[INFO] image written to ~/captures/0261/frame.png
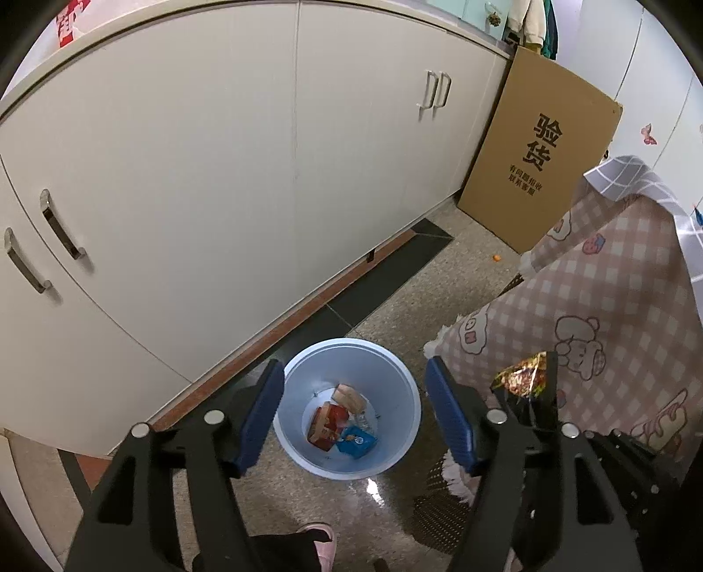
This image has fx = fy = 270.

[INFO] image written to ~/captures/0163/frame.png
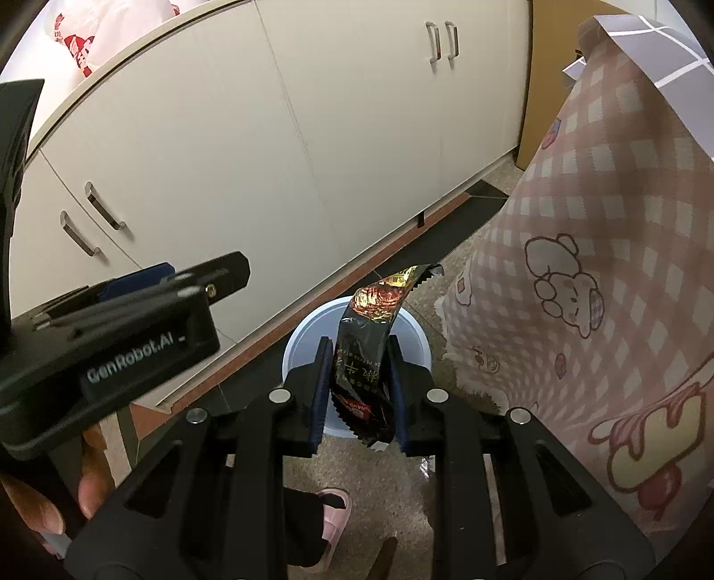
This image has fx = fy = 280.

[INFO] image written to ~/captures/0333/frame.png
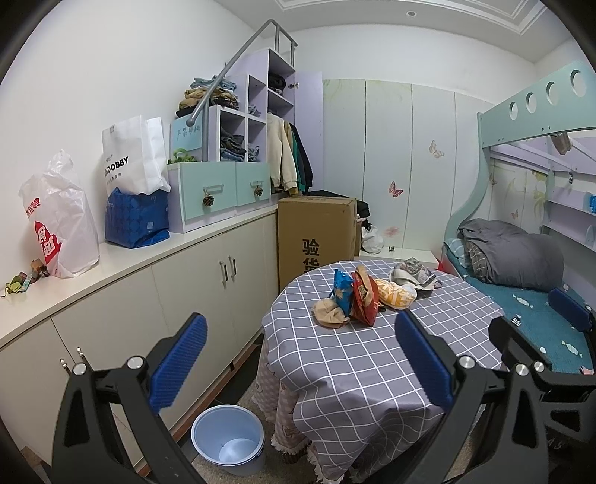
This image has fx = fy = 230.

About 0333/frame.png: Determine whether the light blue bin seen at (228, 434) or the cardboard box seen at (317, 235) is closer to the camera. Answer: light blue bin
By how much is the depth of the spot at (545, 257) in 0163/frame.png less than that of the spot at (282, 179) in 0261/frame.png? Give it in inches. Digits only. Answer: 9.9
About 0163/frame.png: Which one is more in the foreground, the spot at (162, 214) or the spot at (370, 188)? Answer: spot at (162, 214)
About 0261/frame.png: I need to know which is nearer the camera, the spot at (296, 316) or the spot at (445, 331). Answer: spot at (445, 331)
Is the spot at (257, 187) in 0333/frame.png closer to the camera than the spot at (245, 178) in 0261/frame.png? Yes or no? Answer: no
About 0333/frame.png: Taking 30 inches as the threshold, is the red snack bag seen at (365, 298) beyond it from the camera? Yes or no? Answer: no
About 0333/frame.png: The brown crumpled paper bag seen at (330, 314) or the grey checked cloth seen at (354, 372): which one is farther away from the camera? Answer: brown crumpled paper bag
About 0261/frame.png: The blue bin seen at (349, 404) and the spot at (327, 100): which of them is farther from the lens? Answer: blue bin seen at (349, 404)
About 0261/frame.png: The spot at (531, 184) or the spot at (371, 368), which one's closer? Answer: spot at (371, 368)
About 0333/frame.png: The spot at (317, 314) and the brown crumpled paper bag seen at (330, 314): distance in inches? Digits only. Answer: 1.0
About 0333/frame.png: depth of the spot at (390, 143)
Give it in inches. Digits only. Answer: 64.8
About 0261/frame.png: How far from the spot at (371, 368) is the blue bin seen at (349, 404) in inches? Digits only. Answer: 7.2
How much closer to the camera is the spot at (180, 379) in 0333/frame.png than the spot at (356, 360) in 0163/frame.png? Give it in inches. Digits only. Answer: 1.1
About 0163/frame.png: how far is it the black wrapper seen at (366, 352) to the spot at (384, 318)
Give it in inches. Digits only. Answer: 0.6
